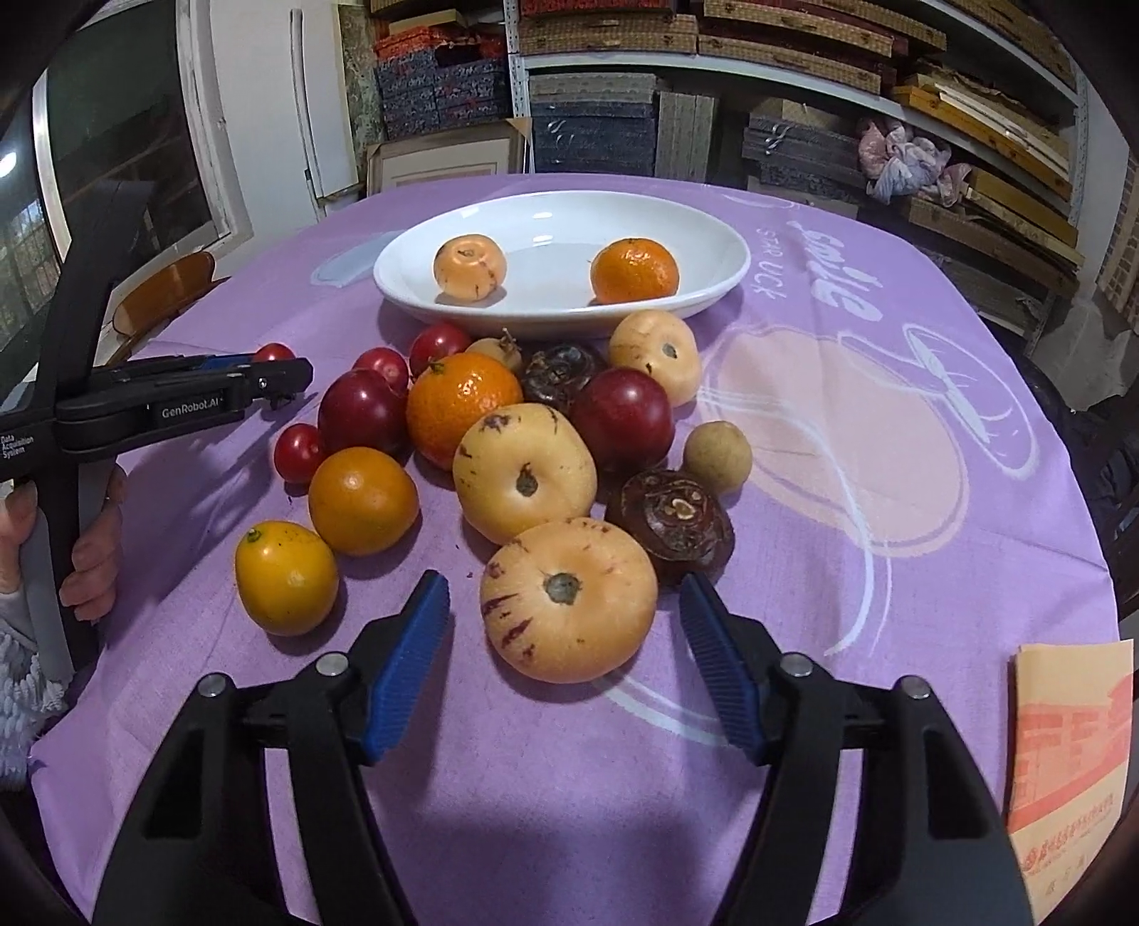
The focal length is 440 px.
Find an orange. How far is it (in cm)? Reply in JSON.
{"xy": [456, 390], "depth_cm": 15.0}
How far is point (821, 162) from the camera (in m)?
0.851
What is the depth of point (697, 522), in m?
0.128
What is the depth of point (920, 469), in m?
0.162
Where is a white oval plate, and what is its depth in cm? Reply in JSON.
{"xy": [552, 236], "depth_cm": 34.1}
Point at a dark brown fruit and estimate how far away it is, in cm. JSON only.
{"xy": [682, 526], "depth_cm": 12.7}
